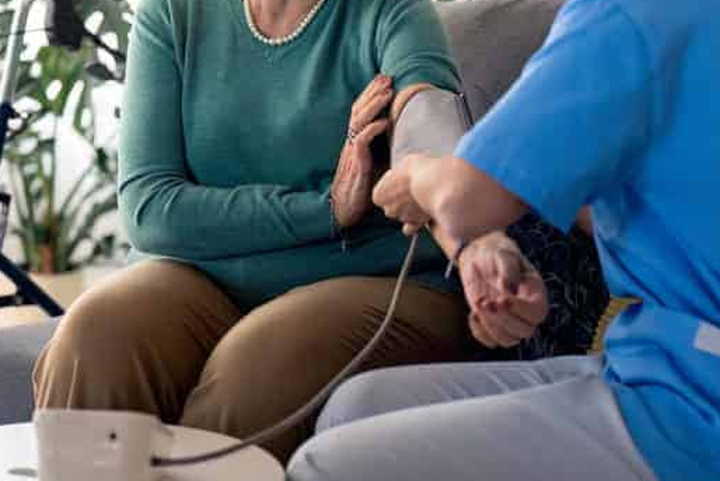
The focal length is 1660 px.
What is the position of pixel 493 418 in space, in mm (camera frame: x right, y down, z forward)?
(121, 161, 1516)

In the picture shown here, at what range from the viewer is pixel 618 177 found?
1468mm

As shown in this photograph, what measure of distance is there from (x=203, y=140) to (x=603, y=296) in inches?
21.9

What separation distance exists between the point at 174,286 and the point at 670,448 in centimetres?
78

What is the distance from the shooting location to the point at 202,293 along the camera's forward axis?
6.82ft

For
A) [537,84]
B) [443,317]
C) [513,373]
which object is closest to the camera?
[537,84]

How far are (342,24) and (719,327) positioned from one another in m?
0.87

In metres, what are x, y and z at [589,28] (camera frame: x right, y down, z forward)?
(0.19, -0.18, 1.42)

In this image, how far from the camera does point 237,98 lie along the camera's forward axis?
218 centimetres

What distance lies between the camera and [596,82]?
1.41 m

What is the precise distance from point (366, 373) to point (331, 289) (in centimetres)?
25

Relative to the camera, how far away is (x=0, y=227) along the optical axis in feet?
9.62

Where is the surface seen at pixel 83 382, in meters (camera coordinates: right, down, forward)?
(-0.32, 0.16, 1.92)

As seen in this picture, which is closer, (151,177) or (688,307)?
(688,307)

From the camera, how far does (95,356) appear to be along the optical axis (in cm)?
193

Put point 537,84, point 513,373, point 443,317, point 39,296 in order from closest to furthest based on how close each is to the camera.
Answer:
point 537,84 → point 513,373 → point 443,317 → point 39,296

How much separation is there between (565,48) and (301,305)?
0.64m

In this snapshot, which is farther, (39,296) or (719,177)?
(39,296)

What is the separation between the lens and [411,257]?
1831 mm

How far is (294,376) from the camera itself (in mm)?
1884

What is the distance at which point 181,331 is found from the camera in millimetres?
2010

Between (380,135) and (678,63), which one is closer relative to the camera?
(678,63)

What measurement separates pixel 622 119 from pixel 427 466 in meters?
0.36
